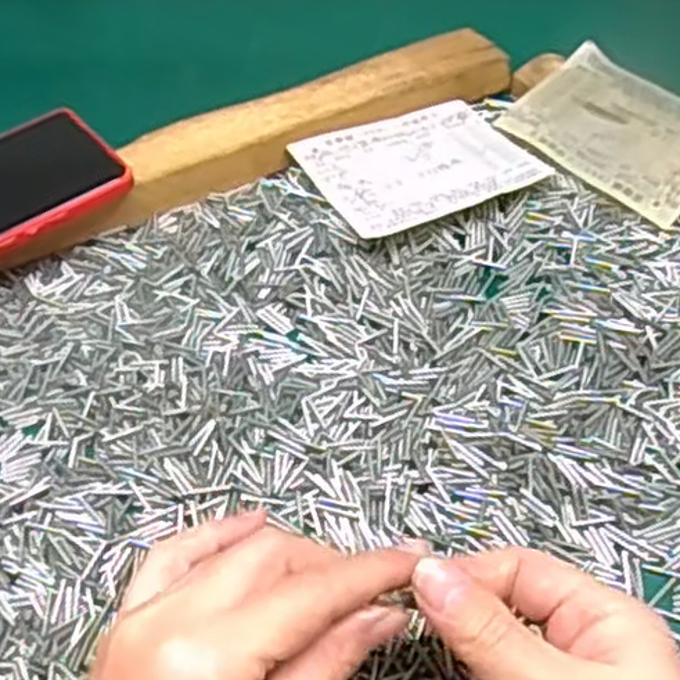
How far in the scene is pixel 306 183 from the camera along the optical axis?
495mm

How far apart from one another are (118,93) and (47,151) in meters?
0.09

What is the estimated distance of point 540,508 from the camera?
0.38 metres

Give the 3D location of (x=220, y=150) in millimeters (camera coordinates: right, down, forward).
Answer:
(-62, -99, 500)

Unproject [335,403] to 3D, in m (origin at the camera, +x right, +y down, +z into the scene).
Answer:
(-0.002, 0.028, 0.413)

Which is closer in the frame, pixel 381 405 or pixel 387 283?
pixel 381 405

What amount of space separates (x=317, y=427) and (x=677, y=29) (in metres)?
0.38

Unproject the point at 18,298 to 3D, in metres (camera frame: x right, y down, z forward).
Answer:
(-0.153, -0.020, 0.458)

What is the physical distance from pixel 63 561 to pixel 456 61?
0.34 m

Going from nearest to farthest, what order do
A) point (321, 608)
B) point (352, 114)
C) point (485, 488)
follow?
1. point (321, 608)
2. point (485, 488)
3. point (352, 114)

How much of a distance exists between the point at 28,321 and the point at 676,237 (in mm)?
318

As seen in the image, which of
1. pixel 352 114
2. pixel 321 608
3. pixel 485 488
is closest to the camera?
pixel 321 608

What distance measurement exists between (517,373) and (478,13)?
0.962 ft

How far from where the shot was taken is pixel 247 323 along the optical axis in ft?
1.48

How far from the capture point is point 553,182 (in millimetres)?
498

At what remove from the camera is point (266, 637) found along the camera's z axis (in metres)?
0.26

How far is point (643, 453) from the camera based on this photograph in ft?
1.30

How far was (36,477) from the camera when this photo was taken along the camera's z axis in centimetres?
40.0

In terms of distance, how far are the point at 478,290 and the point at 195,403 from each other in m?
0.15

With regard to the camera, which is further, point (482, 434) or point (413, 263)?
point (413, 263)

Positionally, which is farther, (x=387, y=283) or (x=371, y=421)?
(x=387, y=283)

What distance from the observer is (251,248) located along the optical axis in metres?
0.47

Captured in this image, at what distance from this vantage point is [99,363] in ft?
1.40
